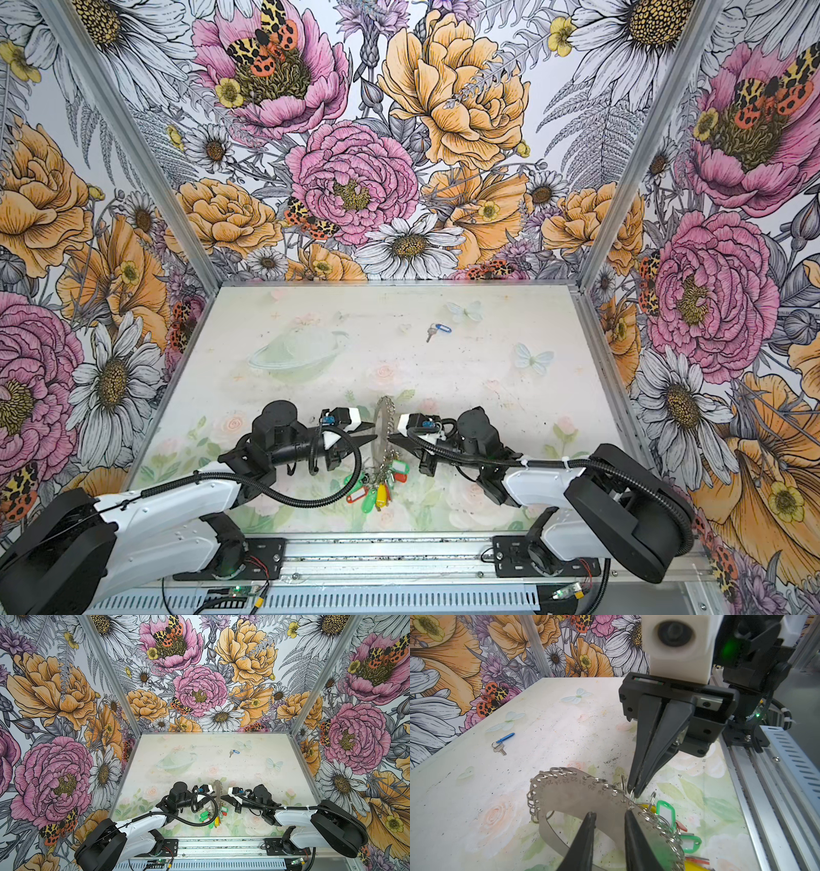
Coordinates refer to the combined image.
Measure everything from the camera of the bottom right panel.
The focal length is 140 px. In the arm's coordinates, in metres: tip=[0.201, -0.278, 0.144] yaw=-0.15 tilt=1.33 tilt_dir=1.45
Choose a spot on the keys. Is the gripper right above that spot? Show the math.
Keys: pixel (500, 749)
Where the gripper would land: (624, 866)
Gap right in the picture: about -0.302 m
Gap up in the picture: about 0.231 m
Picture right, in the arm's axes = (cos(yaw), sin(yaw)) = (cos(-0.15), sin(-0.15)) = (0.989, -0.149)
Picture up, in the arm's axes = (-sin(yaw), cos(yaw)) = (0.149, 0.989)
Move = gap right * picture right + gap up * picture up = -0.302 * (0.989, -0.149) + 0.231 * (0.149, 0.989) = (-0.264, 0.273) m
Goal = tip + move = (0.201, -0.278) + (-0.264, 0.273) = (-0.063, -0.005) m
Distance to move = sqrt((-0.264)^2 + 0.273^2) = 0.380 m
Lined up (within 0.02 m)? 0.380 >= 0.02, so no
